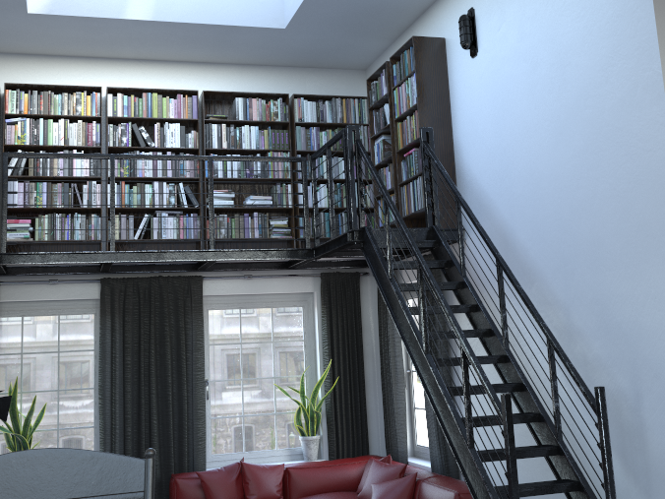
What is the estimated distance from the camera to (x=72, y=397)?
8053 millimetres

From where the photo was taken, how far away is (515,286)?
5566 millimetres

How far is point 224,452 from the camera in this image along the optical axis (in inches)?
330

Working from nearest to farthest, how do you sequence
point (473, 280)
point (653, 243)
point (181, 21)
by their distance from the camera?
point (653, 243) → point (473, 280) → point (181, 21)

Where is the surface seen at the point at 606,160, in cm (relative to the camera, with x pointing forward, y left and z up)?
(510, -161, 52)

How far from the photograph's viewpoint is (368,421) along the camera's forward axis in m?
8.68

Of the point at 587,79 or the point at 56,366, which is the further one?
the point at 56,366

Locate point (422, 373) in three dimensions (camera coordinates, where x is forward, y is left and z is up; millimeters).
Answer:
(5639, -574, -787)

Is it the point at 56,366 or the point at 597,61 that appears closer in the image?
the point at 597,61

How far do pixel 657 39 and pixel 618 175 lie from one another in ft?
2.63

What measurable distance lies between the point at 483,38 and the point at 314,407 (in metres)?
3.87

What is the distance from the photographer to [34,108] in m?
7.85

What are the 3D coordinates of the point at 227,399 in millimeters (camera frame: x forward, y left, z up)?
(8456, 1001, -1422)

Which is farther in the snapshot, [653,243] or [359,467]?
[359,467]

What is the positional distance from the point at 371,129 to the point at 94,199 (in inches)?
104

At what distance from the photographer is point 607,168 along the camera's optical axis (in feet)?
16.7

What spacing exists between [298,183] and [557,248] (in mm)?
2855

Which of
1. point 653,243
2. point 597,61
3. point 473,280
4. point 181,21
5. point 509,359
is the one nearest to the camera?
point 653,243

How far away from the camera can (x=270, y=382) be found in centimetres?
859

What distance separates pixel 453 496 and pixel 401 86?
11.0ft

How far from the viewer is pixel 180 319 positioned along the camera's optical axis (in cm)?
815

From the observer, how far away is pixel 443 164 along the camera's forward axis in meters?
7.04

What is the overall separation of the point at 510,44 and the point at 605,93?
1.25 m
